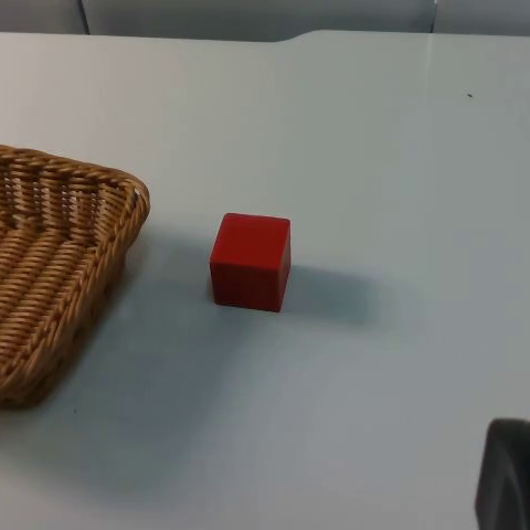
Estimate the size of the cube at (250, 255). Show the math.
Physical size ≈ 6.8 cm
Opposite edges: (245, 308), (254, 215)
Size in pixels = √((254 - 245)² + (308 - 215)²) = 93 px
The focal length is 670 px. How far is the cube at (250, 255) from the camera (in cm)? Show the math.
Distance = focal length × physical size / size in pixels = 670 × 6.8 / 93 = 49.0 cm
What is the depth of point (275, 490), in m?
0.408
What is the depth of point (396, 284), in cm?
51.1
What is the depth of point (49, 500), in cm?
40.6
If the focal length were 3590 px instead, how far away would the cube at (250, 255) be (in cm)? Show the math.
Distance = focal length × physical size / size in pixels = 3590 × 6.8 / 93 = 262.5 cm
